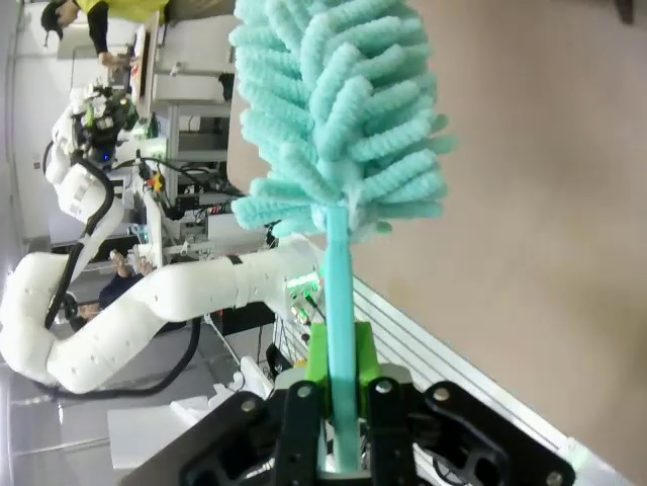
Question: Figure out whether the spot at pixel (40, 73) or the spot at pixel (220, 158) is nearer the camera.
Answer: the spot at pixel (220, 158)

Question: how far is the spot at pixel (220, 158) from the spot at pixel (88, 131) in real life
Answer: about 143.6 cm

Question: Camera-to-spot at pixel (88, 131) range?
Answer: about 61.4 cm

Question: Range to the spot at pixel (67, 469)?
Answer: about 188.2 cm

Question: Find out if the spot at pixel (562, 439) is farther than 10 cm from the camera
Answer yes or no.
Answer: yes

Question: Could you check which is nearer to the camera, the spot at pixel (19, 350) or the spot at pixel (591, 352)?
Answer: the spot at pixel (591, 352)

